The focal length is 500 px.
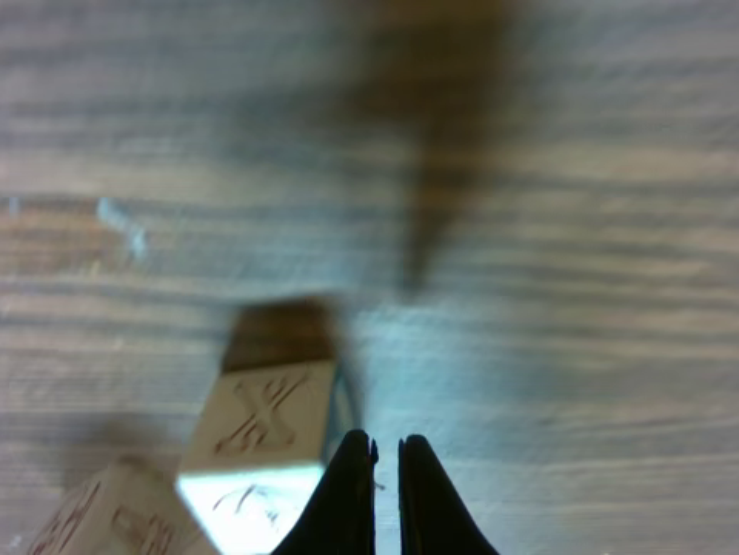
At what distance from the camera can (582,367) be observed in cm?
11.9

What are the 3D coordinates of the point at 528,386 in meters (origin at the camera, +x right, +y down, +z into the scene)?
(0.040, 0.027, 0.123)

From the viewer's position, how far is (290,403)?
0.374 feet

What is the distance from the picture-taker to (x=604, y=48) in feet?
0.266

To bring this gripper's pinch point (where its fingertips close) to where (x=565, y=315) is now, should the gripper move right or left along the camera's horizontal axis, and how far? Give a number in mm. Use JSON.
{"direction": "right", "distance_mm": 39}

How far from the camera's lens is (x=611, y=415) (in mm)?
128

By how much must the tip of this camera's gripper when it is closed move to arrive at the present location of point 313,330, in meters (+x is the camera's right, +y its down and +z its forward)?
(-0.018, -0.022, 0.022)

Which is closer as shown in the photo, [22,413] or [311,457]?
[311,457]

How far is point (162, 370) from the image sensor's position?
0.415ft

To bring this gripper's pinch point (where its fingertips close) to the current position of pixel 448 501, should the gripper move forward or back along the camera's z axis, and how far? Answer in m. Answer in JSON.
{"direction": "back", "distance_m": 0.028}

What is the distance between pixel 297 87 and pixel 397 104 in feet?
0.058

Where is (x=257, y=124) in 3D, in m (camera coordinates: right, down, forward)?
(-0.020, -0.028, 0.092)

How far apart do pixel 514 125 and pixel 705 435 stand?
105mm

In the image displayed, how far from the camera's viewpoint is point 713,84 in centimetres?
8.3

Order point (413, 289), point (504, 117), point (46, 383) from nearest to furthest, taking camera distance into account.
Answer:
1. point (504, 117)
2. point (413, 289)
3. point (46, 383)

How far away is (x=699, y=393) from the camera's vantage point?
12.2 centimetres

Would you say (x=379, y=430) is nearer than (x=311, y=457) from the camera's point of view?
No

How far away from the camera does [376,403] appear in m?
0.129

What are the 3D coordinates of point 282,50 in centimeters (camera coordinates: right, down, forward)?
(-1.5, -3.8, 8.5)

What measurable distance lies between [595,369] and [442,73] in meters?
0.079

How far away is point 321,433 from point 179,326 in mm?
42

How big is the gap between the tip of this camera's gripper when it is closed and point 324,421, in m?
0.021

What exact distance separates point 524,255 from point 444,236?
0.018 m

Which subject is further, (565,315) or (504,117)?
(565,315)

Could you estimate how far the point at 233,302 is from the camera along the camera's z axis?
114mm

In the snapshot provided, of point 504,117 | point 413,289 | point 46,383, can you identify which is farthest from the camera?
point 46,383

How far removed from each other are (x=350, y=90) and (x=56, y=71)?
0.051m
